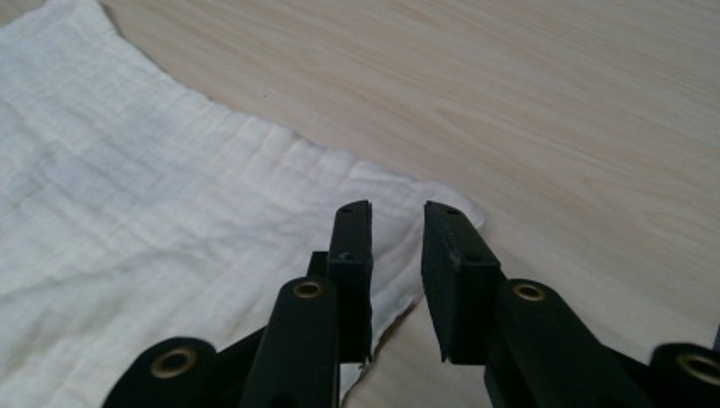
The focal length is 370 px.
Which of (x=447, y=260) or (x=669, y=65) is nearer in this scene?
(x=447, y=260)

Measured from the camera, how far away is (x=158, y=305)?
14.6cm

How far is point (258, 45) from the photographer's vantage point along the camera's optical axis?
21.3 centimetres

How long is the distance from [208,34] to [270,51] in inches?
1.72

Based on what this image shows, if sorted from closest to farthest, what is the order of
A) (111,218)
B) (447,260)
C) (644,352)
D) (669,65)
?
(447,260) < (644,352) < (111,218) < (669,65)

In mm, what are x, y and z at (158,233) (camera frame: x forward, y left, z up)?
(160, 87, -13)

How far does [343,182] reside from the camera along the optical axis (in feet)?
0.548

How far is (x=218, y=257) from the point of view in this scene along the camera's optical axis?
0.154 meters

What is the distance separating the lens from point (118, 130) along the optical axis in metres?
0.189

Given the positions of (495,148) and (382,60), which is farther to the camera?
(382,60)

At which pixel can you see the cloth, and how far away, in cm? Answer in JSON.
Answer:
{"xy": [128, 196], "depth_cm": 17.0}

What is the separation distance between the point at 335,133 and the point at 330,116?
0.011 m

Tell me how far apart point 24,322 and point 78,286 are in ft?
0.072

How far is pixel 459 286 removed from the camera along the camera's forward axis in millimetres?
73

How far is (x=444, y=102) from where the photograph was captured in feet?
0.608

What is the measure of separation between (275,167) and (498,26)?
0.490 feet

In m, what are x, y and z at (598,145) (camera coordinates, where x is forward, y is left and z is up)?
(0.169, -0.110, 0.027)

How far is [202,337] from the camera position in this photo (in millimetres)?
139
